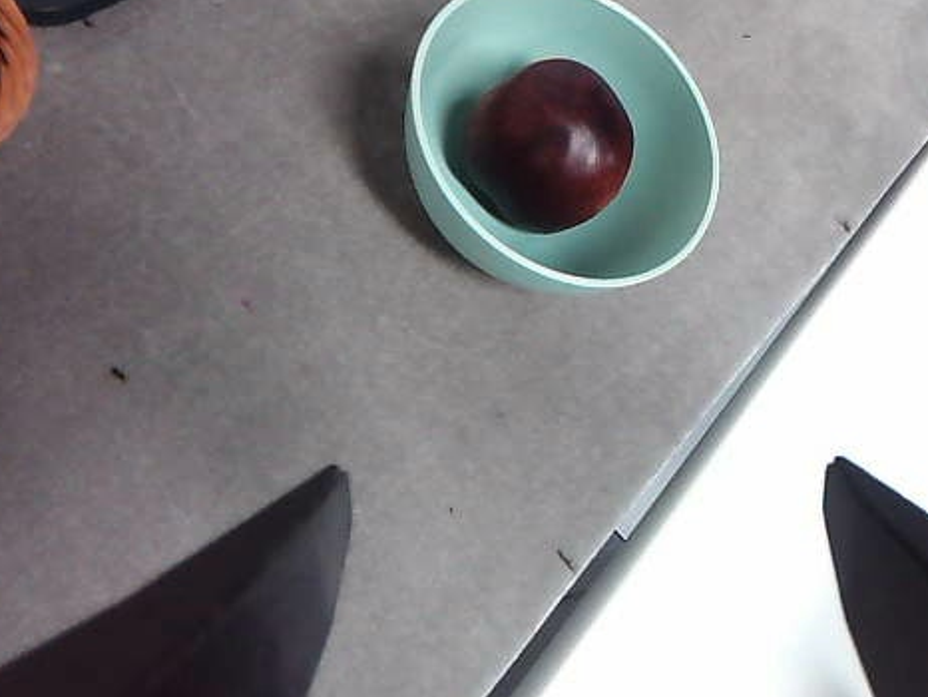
Question: Width of the red apple please.
Answer: Approximately 2.5 inches

Question: camera to the red apple distance pls
Answer: Approximately 12.2 inches

